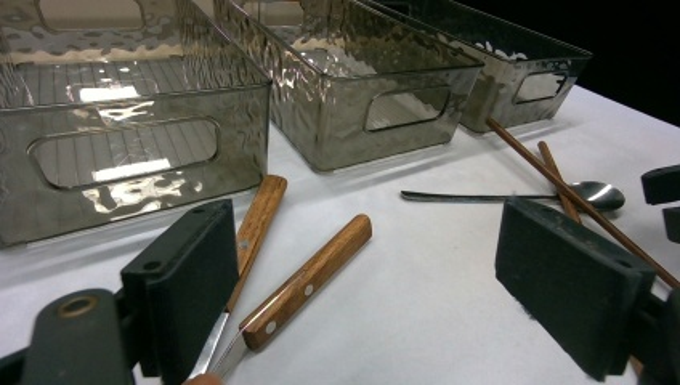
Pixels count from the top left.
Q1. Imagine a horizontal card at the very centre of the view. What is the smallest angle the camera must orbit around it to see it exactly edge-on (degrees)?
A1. 39

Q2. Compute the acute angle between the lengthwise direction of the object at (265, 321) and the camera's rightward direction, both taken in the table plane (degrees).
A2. 54

